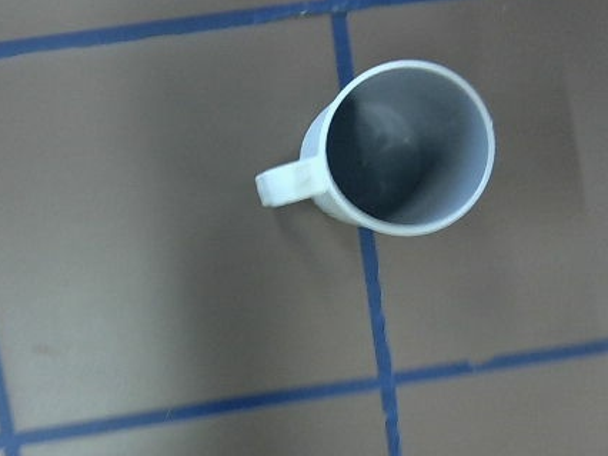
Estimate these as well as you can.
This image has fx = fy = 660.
the depth at the spot at pixel (397, 29)? Roughly is fine. -> It's about 0.41 meters away.
the depth at the spot at pixel (63, 322)? Roughly is fine. -> It's about 0.39 meters away.
the depth at the spot at pixel (156, 165)? Roughly is fine. -> It's about 0.40 meters away.
the depth at the spot at pixel (29, 12)? Roughly is fine. -> It's about 0.38 meters away.
